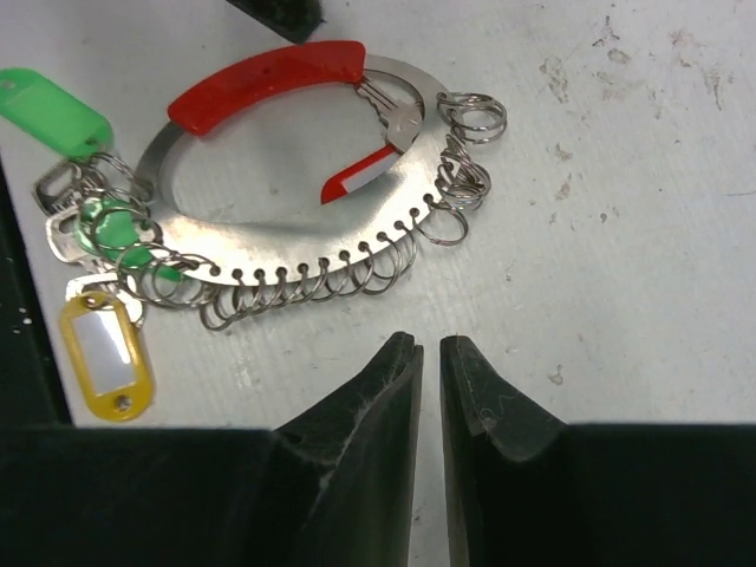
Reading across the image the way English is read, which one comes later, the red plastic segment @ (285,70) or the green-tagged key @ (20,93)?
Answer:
the red plastic segment
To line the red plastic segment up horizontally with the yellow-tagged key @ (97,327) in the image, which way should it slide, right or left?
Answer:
left
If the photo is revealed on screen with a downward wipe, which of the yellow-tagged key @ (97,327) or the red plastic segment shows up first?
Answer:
the red plastic segment
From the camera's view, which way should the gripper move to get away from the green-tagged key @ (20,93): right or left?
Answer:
right
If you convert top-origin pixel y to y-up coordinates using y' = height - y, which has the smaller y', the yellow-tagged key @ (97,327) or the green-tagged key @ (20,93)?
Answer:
the yellow-tagged key
